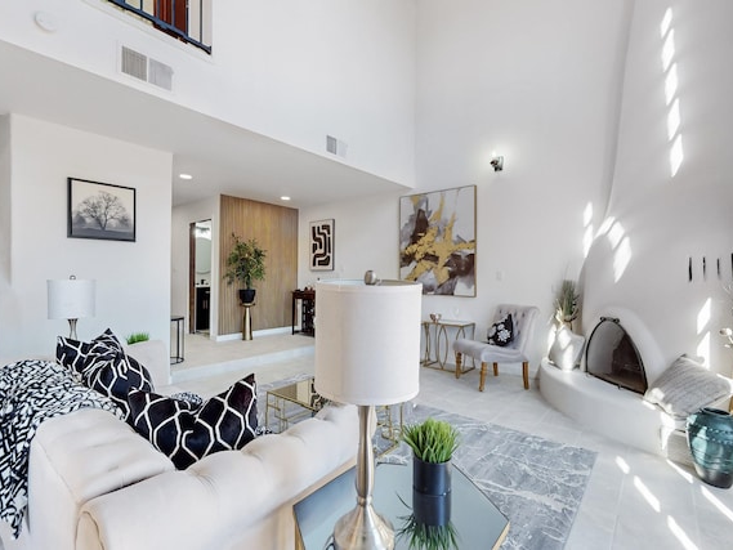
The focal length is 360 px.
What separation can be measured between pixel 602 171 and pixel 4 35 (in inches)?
189

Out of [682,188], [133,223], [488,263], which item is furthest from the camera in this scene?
[488,263]

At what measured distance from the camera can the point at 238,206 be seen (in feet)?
19.8

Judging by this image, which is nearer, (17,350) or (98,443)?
(98,443)

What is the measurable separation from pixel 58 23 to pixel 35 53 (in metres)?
0.24

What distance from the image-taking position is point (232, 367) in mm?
4468

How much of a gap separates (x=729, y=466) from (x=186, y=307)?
6886 mm

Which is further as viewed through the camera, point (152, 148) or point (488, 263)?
point (488, 263)

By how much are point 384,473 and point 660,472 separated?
197 centimetres

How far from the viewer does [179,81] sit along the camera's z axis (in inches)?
107

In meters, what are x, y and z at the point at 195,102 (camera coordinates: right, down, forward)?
(-1.35, -1.36, 2.80)

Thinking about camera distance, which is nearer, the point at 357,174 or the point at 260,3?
the point at 260,3

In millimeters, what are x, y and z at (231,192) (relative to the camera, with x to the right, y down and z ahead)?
(-2141, -1301, 5641)

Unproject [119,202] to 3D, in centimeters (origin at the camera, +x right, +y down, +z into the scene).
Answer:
(-243, -71, 347)

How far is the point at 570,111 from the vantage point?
401cm

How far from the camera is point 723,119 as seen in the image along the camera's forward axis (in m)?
2.67

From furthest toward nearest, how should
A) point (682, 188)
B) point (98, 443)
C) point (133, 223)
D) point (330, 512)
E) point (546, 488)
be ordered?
1. point (133, 223)
2. point (682, 188)
3. point (546, 488)
4. point (330, 512)
5. point (98, 443)

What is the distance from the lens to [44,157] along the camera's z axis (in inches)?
119

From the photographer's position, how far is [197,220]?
6.29 metres

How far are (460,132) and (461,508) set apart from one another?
14.9ft

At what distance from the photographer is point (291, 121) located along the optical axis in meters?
3.55

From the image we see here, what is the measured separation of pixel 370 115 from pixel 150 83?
8.66 ft

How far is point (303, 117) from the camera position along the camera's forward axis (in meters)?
3.69
